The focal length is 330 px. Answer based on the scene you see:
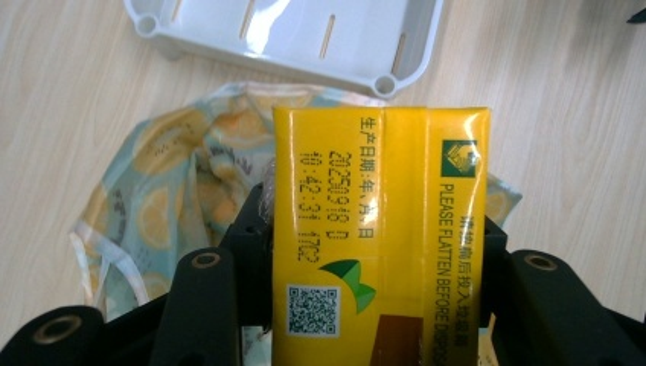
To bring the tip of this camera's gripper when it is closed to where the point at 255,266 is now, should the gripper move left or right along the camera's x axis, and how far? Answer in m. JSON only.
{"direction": "left", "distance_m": 0.026}

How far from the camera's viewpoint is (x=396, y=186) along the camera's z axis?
68 millimetres

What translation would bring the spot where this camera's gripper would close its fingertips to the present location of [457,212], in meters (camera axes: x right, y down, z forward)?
(0.019, -0.001, -0.044)

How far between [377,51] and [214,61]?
0.408 ft

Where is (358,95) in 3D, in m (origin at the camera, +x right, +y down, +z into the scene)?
(0.022, -0.054, 0.203)

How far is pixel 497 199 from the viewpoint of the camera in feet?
0.624

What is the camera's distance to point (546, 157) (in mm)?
242

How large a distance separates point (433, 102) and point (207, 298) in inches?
9.02

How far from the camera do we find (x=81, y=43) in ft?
0.839

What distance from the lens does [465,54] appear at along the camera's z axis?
9.87 inches

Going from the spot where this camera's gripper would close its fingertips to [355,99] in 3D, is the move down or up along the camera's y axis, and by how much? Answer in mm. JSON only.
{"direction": "up", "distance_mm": 58}

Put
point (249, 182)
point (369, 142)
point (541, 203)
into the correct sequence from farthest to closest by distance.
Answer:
point (541, 203), point (249, 182), point (369, 142)

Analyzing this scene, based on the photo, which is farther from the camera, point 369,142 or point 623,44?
point 623,44

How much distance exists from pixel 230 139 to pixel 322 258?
0.139m

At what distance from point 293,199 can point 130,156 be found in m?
0.136

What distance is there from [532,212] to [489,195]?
0.239 ft

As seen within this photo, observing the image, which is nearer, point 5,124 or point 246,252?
point 246,252

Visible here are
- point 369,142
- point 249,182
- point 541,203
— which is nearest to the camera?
point 369,142

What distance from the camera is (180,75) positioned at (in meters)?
0.252

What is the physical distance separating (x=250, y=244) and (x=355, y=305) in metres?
0.028

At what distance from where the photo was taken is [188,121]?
18.3 centimetres

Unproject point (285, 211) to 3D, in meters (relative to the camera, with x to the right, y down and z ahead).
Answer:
(-0.008, 0.006, 0.069)

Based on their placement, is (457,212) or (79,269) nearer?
(457,212)

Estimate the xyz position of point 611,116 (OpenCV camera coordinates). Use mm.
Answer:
(214, -49, 243)

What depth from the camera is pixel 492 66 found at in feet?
0.817

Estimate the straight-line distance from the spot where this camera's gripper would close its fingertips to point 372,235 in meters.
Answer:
0.045

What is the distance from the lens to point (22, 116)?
9.91 inches
